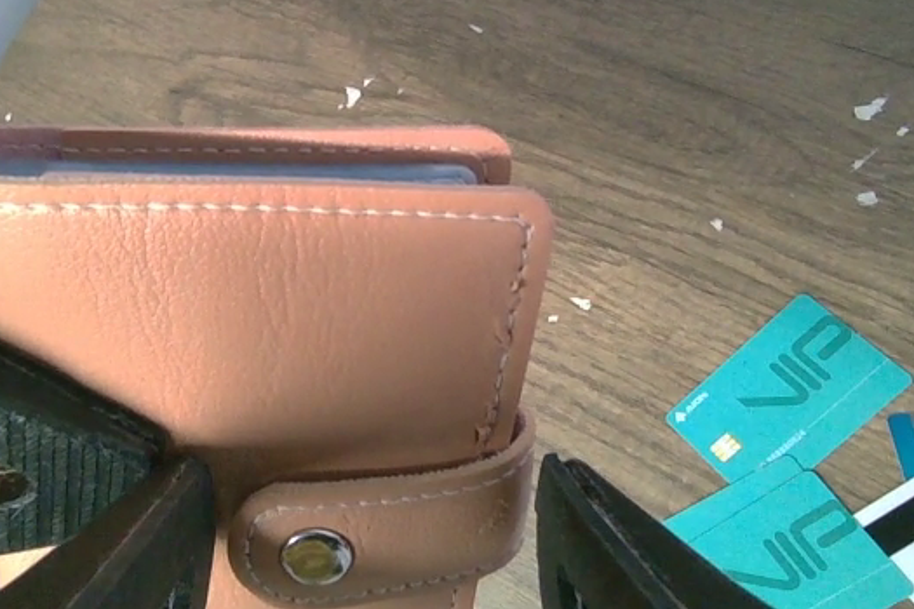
<question>How far into the scene is the blue card at pixel (x=806, y=383), counting from the camera, in cm?</question>
<answer>Roughly 29.8 cm from the viewpoint.</answer>
<question>Check the length of the blue card at pixel (x=806, y=383). [cm]</question>
<answer>Somewhere around 8.5 cm.</answer>
<question>distance camera the credit card at pixel (x=907, y=427)
[cm]</question>
<answer>Close to 28.0 cm.</answer>
<question>how far is it the blue card at pixel (x=806, y=383) to the credit card at pixel (x=907, y=427)
[cm]</question>
<answer>Roughly 3.8 cm in a straight line.</answer>
